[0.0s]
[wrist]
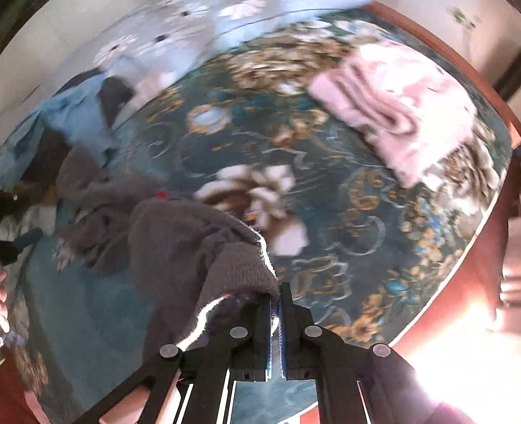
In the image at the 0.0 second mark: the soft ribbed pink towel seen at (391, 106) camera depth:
23.7 centimeters.
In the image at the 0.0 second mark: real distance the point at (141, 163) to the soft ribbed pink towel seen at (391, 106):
39.5 centimeters.
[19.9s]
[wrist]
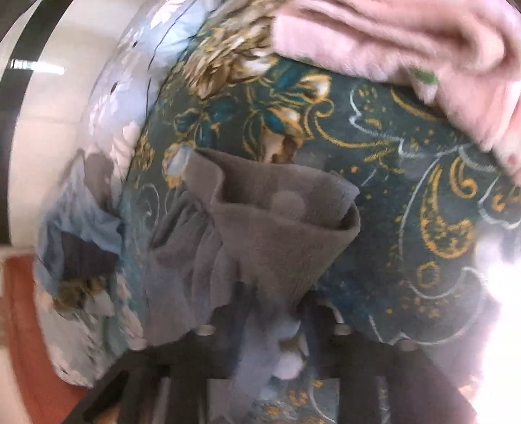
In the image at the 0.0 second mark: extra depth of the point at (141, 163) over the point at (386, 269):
7.6 centimeters.
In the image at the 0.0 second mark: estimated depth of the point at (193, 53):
38.8 centimeters.
